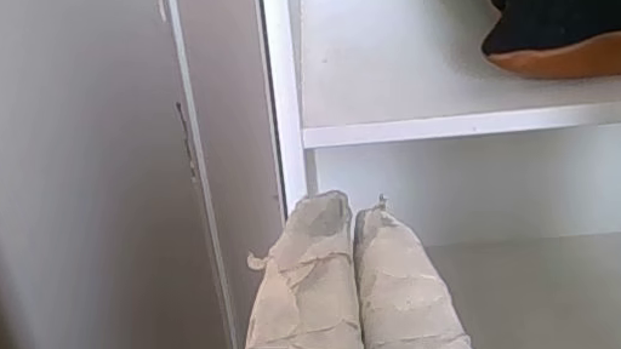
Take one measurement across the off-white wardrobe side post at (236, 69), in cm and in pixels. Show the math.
True span: about 3.8 cm
Edge pixels: (189, 77), (265, 65)
Span in the image = sqrt((265 - 189)^2 + (77 - 65)^2) = 77 px
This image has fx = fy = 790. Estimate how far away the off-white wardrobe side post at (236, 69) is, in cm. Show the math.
Distance = focal length * true span / span in the image = 790 * 3.8 / 77 = 39.0 cm
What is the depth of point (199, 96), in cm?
40.1
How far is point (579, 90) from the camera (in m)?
0.650
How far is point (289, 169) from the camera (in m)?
0.417
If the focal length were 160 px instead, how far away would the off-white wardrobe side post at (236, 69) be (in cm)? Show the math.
Distance = focal length * true span / span in the image = 160 * 3.8 / 77 = 7.9 cm
